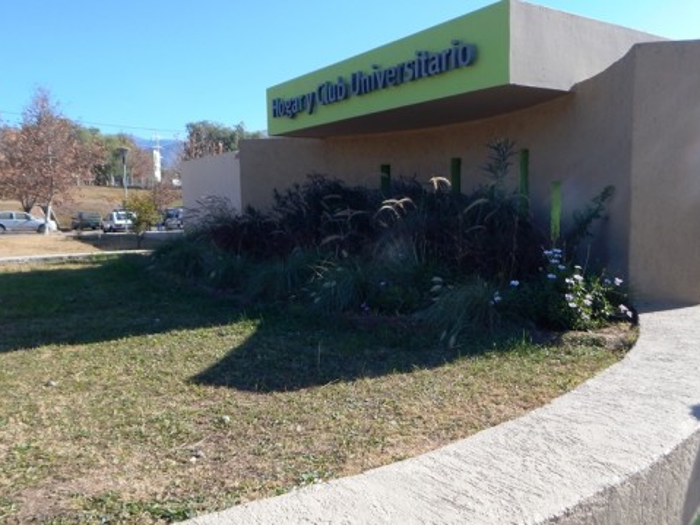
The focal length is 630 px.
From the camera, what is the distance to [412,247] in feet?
24.4

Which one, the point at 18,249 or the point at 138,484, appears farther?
the point at 18,249

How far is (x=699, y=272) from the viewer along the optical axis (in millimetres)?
6354

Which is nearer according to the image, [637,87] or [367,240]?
[637,87]

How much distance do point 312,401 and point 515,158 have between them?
633 centimetres

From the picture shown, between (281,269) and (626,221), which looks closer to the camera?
(626,221)

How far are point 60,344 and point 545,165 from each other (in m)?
6.31

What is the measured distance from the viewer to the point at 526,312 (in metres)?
5.92

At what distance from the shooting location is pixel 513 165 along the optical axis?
371 inches

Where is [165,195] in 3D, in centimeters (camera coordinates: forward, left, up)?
(4116, 1191, 435)

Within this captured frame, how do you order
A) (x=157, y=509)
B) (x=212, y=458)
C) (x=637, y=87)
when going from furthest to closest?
(x=637, y=87) → (x=212, y=458) → (x=157, y=509)

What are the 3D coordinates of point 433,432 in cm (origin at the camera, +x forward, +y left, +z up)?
(355, -47, -95)

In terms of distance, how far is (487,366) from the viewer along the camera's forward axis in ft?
15.8

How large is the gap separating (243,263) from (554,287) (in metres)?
5.37

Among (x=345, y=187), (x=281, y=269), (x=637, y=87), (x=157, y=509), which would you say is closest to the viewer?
(x=157, y=509)

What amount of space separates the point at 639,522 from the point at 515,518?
2.36 ft

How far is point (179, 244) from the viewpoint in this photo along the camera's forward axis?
13107 mm

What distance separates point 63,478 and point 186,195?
65.2 feet

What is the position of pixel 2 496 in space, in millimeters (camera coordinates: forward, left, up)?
(2898, 1581, -1063)

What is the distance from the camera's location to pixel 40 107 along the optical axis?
38.0m

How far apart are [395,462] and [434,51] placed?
683 cm

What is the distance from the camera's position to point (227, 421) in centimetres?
386

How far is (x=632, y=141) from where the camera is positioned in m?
6.19
